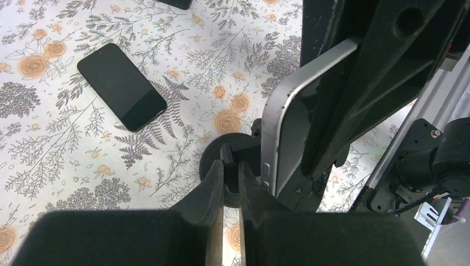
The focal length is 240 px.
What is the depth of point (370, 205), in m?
0.368
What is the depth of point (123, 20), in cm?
40.9
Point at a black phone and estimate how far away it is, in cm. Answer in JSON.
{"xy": [136, 102], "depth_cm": 36.7}
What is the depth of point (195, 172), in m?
0.358
